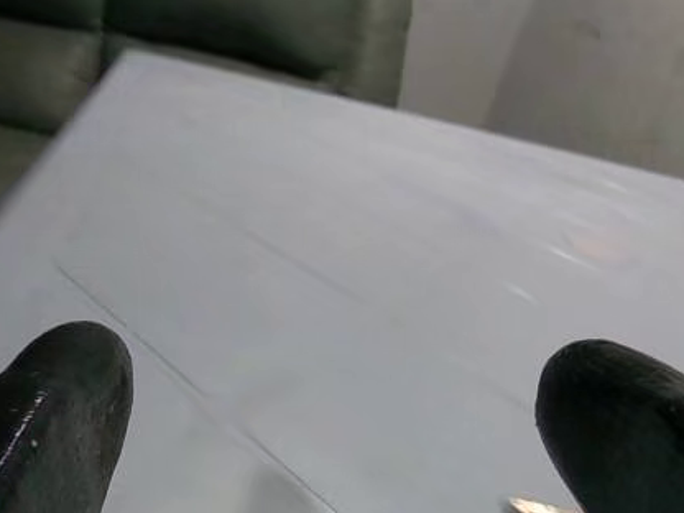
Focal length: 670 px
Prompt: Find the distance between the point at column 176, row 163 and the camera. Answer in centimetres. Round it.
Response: Looks like 43 centimetres.

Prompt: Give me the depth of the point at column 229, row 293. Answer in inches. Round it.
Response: Maybe 11 inches.

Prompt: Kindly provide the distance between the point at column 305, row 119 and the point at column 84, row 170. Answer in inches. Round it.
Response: Looks like 13 inches.

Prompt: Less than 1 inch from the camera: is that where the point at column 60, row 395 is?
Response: no

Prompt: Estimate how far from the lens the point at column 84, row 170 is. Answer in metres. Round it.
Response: 0.37 metres, roughly.

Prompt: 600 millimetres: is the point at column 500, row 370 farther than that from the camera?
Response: no

